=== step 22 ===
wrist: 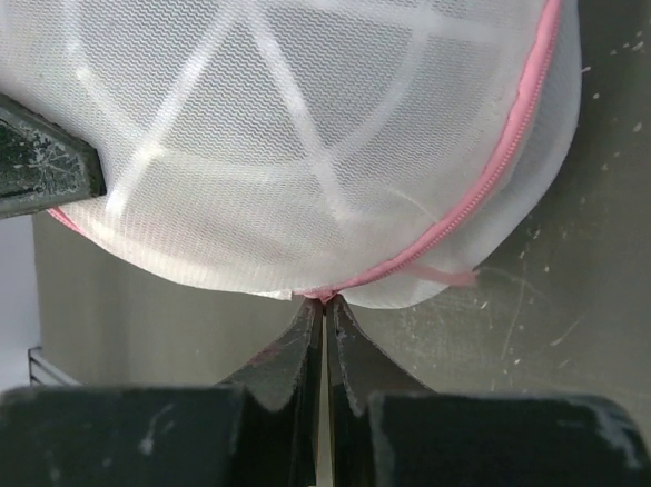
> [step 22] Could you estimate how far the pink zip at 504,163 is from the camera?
12.0 centimeters
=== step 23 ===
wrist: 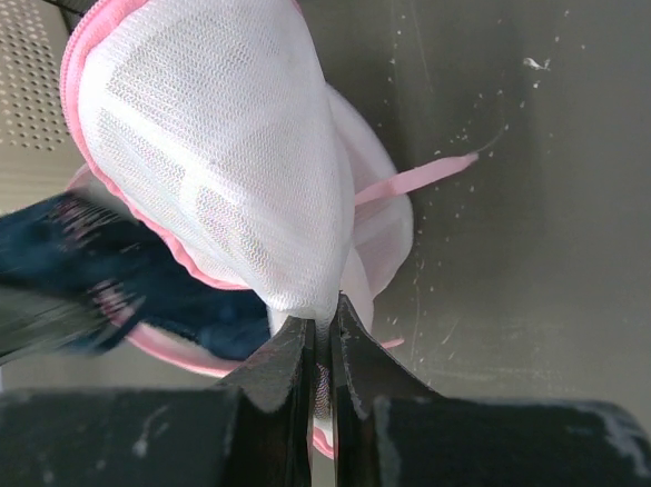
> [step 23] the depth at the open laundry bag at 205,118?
10.3 centimeters
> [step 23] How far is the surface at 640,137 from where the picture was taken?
19.4 centimeters
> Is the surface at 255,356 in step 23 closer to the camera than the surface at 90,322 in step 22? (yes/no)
yes
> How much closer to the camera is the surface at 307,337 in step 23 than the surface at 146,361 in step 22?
33.3 centimeters
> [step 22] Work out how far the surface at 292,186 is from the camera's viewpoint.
11.4 centimeters
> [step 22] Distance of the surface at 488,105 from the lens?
11.4 centimeters
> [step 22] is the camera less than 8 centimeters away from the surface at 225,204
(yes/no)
no
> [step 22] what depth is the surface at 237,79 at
10.2 centimeters
